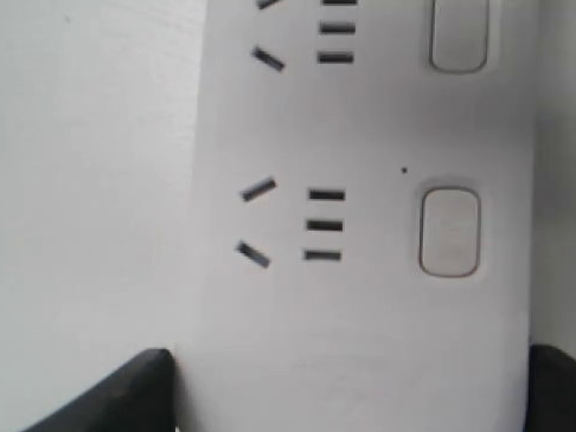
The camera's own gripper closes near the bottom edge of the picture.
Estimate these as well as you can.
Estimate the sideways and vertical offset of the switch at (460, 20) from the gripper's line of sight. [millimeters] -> right 22 mm, then up 75 mm
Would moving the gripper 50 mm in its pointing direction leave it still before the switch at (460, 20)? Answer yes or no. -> no
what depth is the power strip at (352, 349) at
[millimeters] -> 111 mm
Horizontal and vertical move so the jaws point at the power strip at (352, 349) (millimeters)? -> right 0 mm, then up 17 mm
